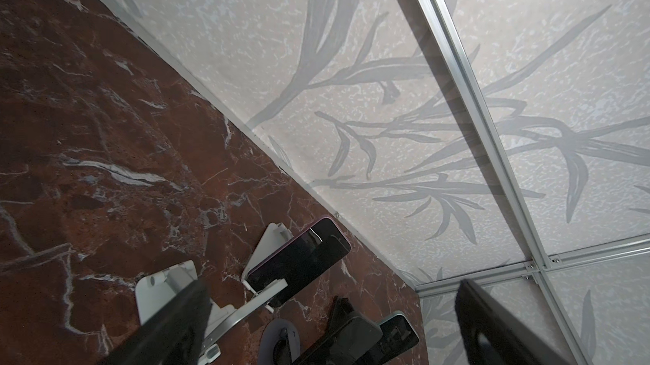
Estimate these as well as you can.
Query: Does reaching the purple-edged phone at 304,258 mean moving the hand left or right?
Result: Left.
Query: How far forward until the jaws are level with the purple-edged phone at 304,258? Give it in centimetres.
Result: Estimated 20 cm.
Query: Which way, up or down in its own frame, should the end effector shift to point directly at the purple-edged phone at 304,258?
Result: Move the gripper down.
